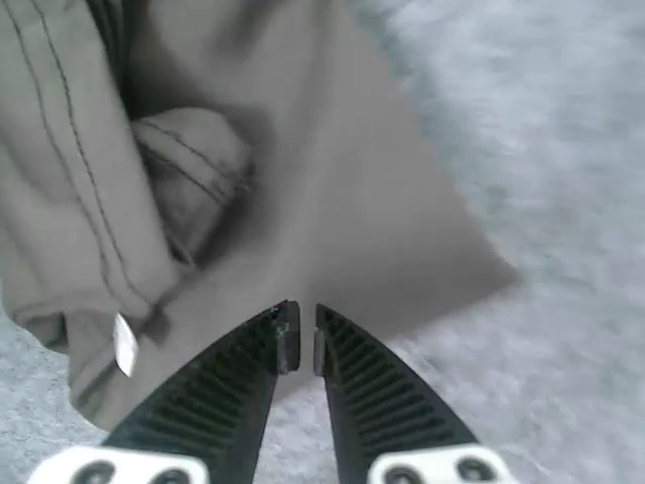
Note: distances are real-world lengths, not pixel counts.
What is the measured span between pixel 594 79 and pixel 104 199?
0.503 feet

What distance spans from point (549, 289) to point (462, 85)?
0.289ft

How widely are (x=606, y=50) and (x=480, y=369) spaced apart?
0.129 meters

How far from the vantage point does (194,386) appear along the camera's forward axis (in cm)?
9.5

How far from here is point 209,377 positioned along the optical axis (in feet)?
0.323

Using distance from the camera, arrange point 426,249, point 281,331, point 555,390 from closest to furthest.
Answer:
point 281,331 < point 426,249 < point 555,390

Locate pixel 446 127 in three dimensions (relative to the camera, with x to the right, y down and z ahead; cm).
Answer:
(3.9, -3.9, 15.4)

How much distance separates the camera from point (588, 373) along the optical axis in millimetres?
198

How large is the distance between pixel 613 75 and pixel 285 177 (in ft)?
0.367

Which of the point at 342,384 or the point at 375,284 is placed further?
the point at 375,284

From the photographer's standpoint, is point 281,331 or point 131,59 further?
point 131,59

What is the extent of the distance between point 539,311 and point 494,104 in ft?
0.282

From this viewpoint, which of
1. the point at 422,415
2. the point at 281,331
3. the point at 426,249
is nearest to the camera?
the point at 422,415

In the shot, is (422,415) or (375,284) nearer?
(422,415)

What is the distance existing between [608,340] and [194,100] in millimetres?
187

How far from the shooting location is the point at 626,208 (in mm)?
166

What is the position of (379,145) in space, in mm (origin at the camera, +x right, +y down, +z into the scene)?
(15, -32, 150)

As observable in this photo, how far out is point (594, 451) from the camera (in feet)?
0.716

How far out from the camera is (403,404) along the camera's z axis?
9.2cm

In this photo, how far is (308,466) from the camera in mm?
224

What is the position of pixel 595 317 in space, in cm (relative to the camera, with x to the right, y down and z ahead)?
(10.7, 3.0, 18.5)

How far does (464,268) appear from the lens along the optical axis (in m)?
0.176

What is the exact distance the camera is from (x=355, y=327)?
0.120 metres
